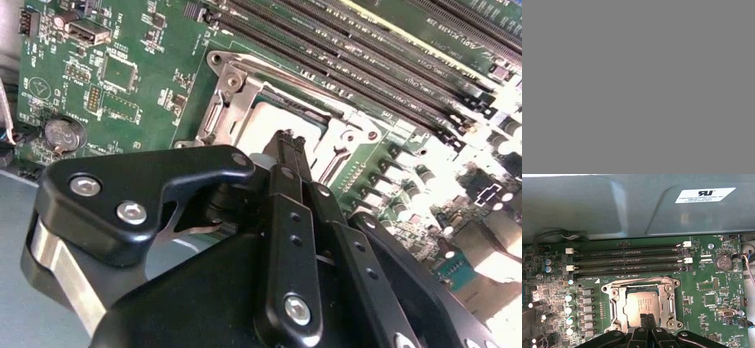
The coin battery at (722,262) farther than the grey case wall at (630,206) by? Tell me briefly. About 92mm.
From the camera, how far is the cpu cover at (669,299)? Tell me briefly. Somewhere near 185mm.
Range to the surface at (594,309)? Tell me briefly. Looks like 184mm.
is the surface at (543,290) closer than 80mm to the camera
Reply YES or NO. NO
